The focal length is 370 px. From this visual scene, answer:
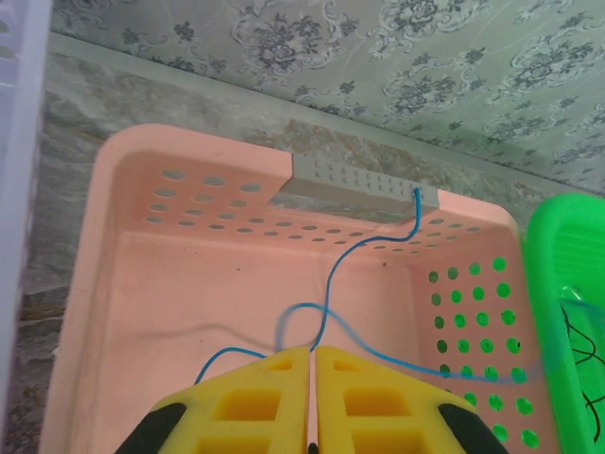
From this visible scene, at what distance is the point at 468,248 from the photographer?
22.3 centimetres

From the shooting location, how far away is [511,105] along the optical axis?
0.986ft

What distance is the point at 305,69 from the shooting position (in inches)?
9.89

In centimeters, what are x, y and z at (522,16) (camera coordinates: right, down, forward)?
(12.7, -12.4, 21.6)

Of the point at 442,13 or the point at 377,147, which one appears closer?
the point at 442,13

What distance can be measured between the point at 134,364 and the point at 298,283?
0.094 m

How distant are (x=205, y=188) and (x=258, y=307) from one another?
85 mm

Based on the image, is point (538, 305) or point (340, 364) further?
point (538, 305)

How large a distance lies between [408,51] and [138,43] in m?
0.169

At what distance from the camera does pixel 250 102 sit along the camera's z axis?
0.262 meters

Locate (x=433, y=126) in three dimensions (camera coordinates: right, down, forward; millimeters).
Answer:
(111, -89, 326)

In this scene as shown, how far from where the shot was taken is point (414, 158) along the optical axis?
31.0 cm

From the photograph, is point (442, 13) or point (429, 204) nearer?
point (429, 204)

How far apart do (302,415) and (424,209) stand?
0.137 m

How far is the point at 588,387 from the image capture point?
0.327m

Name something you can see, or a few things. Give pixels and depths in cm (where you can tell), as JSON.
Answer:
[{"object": "green basket", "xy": [544, 266], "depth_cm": 18.4}, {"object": "pink basket", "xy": [181, 142], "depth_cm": 12.3}, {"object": "blue cable", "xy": [330, 278]}]

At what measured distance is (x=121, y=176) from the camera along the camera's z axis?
4.61 inches

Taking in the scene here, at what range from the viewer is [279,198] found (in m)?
0.165
